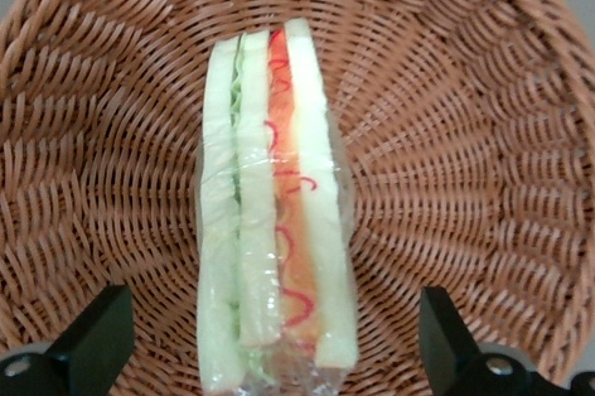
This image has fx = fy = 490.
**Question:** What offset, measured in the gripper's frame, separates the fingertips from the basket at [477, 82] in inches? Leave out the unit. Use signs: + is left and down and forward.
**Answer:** -3.7, -2.6, 3.7

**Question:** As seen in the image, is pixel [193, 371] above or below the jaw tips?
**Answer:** below

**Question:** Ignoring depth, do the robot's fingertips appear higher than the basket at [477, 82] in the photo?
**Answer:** no

